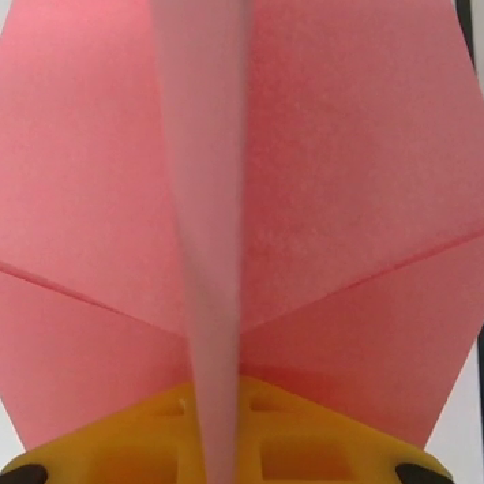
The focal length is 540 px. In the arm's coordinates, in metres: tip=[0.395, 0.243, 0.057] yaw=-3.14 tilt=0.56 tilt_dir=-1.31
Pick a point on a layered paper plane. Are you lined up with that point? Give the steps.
Layered paper plane: pixel (311, 149)
Spot straight below the gripper: (245, 358)
Error right in the picture ≈ 0.017 m
Error up in the picture ≈ 0.044 m
Picture right, in the arm's axes = (cos(yaw), sin(yaw)) = (cos(-3.14), sin(-3.14)) = (-1.000, -0.002)
Picture up, in the arm's axes = (-sin(yaw), cos(yaw)) = (0.002, -1.000)
Move = error right × picture right + error up × picture up = 0.017 × (-1.000, -0.002) + 0.044 × (0.002, -1.000) = (-0.017, -0.044) m
Goal = tip + move = (0.395, 0.243) + (-0.017, -0.044) = (0.378, 0.199) m
Length of the move = √((-0.017)² + (-0.044)²) = 0.047 m
Lined up (within 0.02 m)? 0.047 ≥ 0.02, so no
